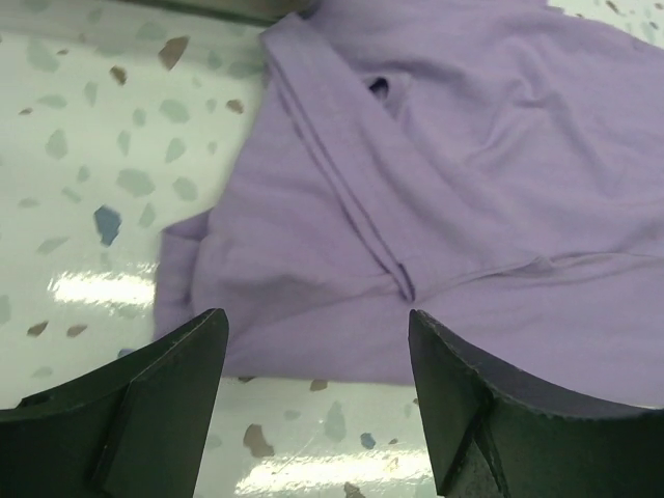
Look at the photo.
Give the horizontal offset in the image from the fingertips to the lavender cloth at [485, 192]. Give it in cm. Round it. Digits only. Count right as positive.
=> +11
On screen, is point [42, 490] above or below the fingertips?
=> below
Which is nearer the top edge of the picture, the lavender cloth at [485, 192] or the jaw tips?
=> the lavender cloth at [485, 192]
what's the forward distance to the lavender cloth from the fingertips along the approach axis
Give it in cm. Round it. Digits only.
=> 14
